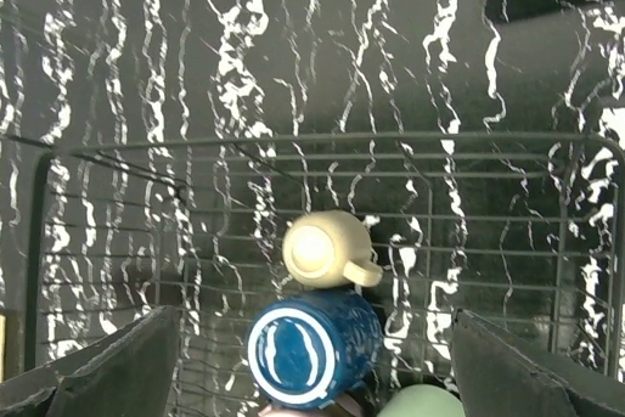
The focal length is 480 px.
If you measured both the beige cup at (326, 252) and the dark blue cup at (315, 341), which would turn out narrower? Answer: the beige cup
When the dark blue cup at (315, 341) is moved to the beige cup at (326, 252), is the motion up or down in the image? Answer: up
